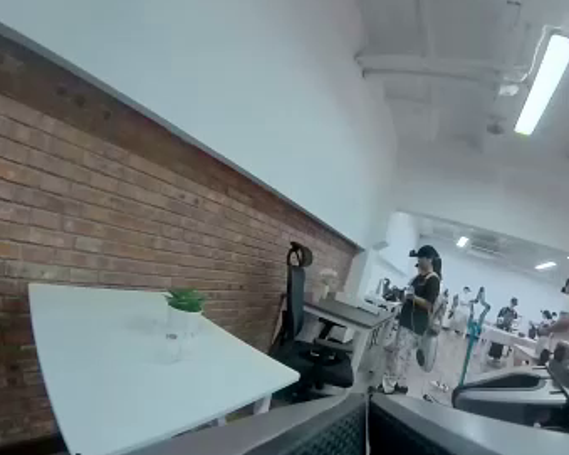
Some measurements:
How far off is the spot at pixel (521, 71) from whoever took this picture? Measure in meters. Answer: The spot at pixel (521, 71) sits about 1.19 m away.
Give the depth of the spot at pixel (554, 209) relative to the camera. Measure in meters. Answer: The camera is 2.14 m from the spot at pixel (554, 209).
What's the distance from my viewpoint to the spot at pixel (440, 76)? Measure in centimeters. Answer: About 170 cm.
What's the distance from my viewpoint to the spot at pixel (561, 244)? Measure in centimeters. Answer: Looks like 201 cm.
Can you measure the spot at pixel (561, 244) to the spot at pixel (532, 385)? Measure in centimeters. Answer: Looks like 376 cm.
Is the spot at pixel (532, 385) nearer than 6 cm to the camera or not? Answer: no
